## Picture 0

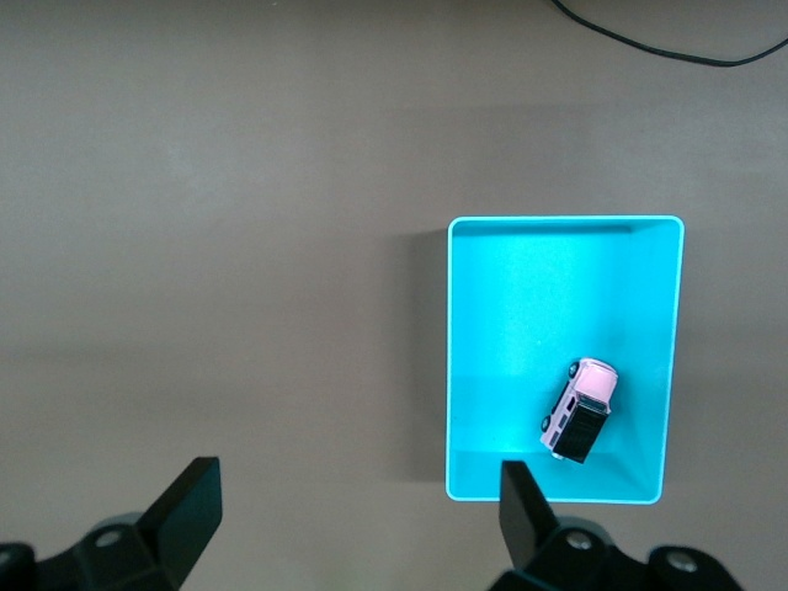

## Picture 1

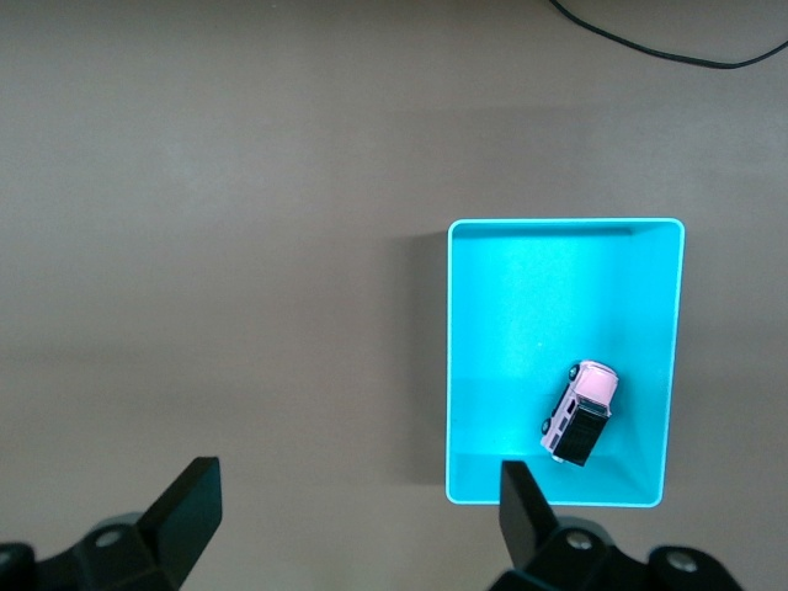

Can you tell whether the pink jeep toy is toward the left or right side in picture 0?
right
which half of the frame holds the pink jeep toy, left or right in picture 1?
right
